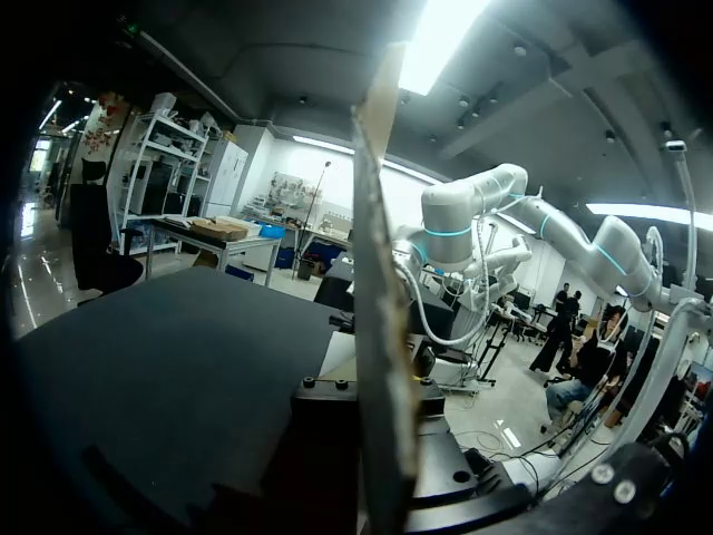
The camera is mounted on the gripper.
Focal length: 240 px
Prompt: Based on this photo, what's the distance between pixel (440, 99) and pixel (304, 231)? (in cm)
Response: 323 cm

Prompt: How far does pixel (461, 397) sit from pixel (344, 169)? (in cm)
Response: 451 cm

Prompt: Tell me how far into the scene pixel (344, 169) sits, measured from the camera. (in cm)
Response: 455 cm

